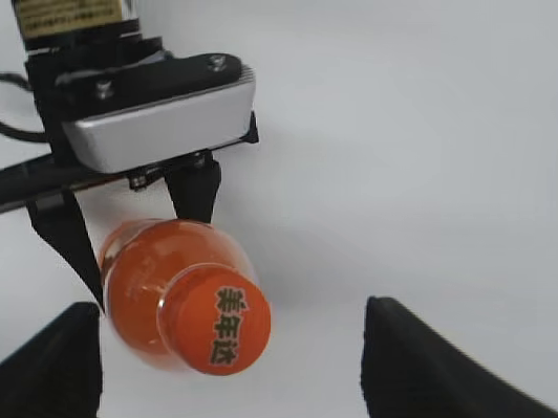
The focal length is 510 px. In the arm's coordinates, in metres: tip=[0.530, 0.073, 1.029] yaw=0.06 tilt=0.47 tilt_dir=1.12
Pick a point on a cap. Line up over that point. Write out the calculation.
Cap: at (218, 320)
Going straight down, the gripper lands at: (216, 322)
Error right in the picture ≈ 0.001 m
Error up in the picture ≈ 0.001 m
Picture right, in the arm's axes = (cos(yaw), sin(yaw)) = (cos(0.06), sin(0.06)) = (0.998, 0.060)
Picture up, in the arm's axes = (-sin(yaw), cos(yaw)) = (-0.060, 0.998)
Move = error right × picture right + error up × picture up = 0.001 × (0.998, 0.060) + 0.001 × (-0.060, 0.998) = (0.001, 0.001) m
Goal = tip + move = (0.530, 0.073) + (0.001, 0.001) = (0.531, 0.074) m
Distance to move = √(0.001² + 0.001²) = 0.001 m
Lined up before the move (within 0.02 m)? 0.001 < 0.02, so yes
